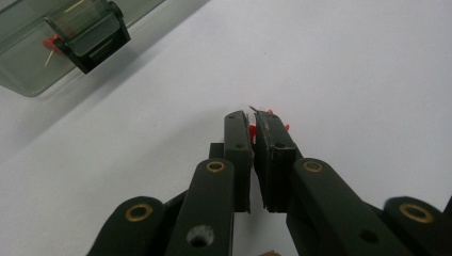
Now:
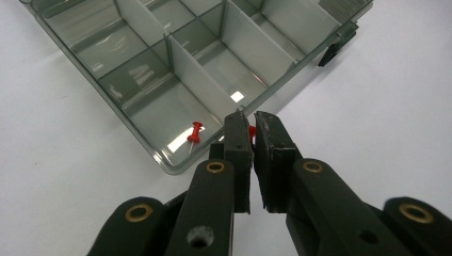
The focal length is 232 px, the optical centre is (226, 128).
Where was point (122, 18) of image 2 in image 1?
out of view
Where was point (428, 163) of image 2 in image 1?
[405, 76]
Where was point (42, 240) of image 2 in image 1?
out of view
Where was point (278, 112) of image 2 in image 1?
[195, 13]
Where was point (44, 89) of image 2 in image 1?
out of view
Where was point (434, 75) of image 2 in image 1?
out of view
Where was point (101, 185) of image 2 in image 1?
out of view
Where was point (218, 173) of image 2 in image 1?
on the gripper
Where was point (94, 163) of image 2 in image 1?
out of view
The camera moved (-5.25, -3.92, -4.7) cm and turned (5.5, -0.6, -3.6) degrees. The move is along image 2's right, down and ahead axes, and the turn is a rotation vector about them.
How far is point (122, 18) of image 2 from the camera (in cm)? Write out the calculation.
Match in image 1: out of view, so can't triangulate
Depth ≈ 18.2 cm
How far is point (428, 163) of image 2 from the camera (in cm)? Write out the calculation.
Match in image 1: (405, 76)
Lens distortion: small
Without the rotation = (405, 76) rotated by (-5.5, 0.6, 3.6) degrees = (408, 110)
Parallax in y = 110 - 163 = -53 px
Pixels from centre = 110 - 128 = -18 px
Depth = (focal length * move down - pixels from centre * move ahead) / parallax = (232 * (-3.92) - (-18) * (-4.7)) / (-53) = (-909.44 - 84.6) / (-53) = -994.04 / (-53) = 18.8 cm
